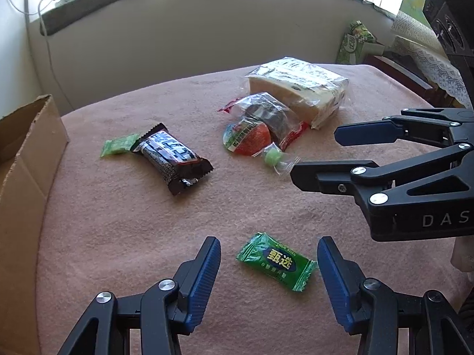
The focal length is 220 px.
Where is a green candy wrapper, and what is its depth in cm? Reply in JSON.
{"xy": [266, 254], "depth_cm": 13.4}
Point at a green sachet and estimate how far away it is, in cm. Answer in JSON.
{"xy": [116, 146], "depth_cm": 18.1}
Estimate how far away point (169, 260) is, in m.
0.127
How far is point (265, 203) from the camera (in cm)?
17.0
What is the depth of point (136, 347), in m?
0.087
